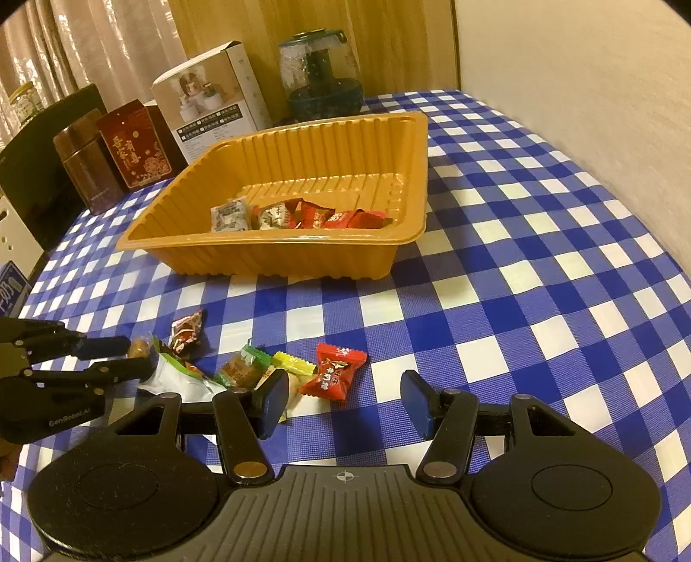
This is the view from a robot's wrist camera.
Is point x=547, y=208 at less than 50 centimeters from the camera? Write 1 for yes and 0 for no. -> 1
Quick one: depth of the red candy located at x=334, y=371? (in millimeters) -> 188 millimeters
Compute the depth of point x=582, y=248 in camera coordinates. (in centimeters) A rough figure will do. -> 23 centimeters
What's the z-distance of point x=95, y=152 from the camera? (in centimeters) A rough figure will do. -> 42 centimeters
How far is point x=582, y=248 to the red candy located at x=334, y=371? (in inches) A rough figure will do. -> 9 inches
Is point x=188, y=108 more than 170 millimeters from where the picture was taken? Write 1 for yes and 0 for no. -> 1
